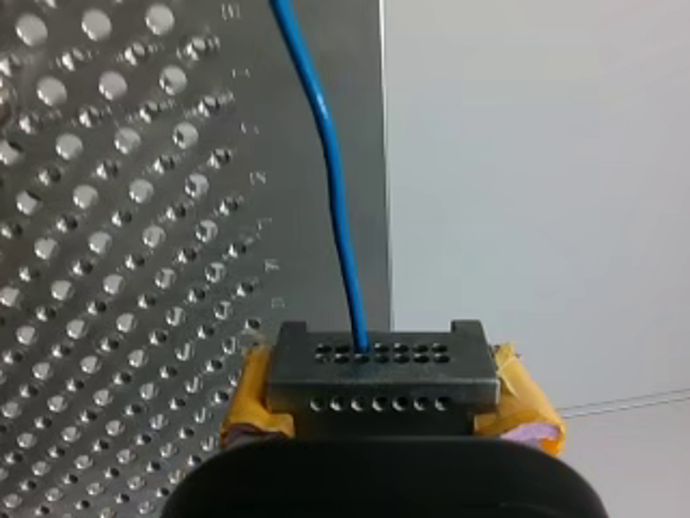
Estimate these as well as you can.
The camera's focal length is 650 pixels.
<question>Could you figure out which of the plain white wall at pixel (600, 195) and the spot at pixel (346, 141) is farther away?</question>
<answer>The plain white wall at pixel (600, 195), I'd say.</answer>
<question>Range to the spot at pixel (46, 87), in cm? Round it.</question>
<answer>It's 22 cm away.</answer>
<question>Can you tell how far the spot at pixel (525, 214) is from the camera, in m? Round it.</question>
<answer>It's roughly 1.09 m from the lens.</answer>
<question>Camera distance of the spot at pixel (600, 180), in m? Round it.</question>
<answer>The spot at pixel (600, 180) sits about 1.07 m away.</answer>
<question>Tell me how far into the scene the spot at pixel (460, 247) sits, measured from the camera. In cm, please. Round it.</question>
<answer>The spot at pixel (460, 247) sits about 111 cm away.</answer>
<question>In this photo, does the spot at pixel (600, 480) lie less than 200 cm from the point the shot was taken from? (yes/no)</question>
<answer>yes</answer>
